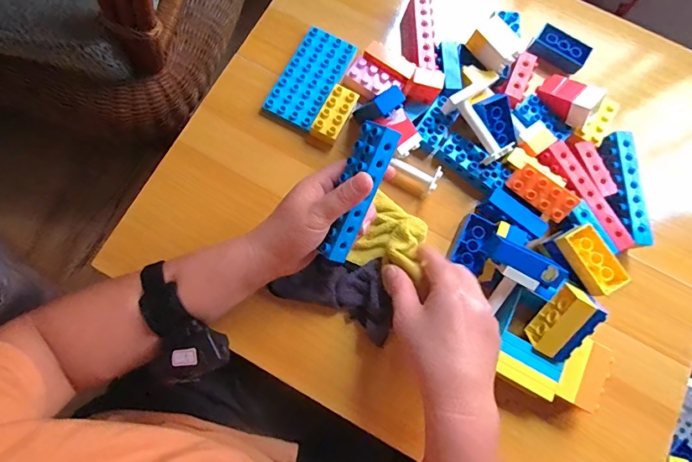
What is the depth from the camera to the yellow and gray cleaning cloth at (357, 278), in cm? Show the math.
Edge pixels: (380, 190), (320, 306)
Physical span parallel to the image plane: about 13.3 cm
Apparent span = sqrt((380 - 320)^2 + (306 - 190)^2) = 131 px
Focal length: about 420 px
Distance = focal length * physical span / apparent span = 420 * 13.3 / 131 = 42.6 cm
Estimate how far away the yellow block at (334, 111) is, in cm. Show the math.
Edge pixels: (349, 89), (318, 142)
Physical span parallel to the image plane: about 7.1 cm
Apparent span = sqrt((349 - 318)^2 + (142 - 89)^2) = 61 px
Distance = focal length * physical span / apparent span = 420 * 7.1 / 61 = 48.9 cm
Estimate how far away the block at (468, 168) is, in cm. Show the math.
Edge pixels: (443, 141), (502, 186)
Physical span parallel to the image plane: about 8.2 cm
Apparent span = sqrt((502 - 443)^2 + (186 - 141)^2) = 74 px
Distance = focal length * physical span / apparent span = 420 * 8.2 / 74 = 46.5 cm
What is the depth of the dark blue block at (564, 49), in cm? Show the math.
Edge pixels: (536, 36), (584, 64)
Physical span parallel to the image plane: about 6.8 cm
Apparent span = sqrt((584 - 536)^2 + (64 - 36)^2) = 56 px
Distance = focal length * physical span / apparent span = 420 * 6.8 / 56 = 51.0 cm
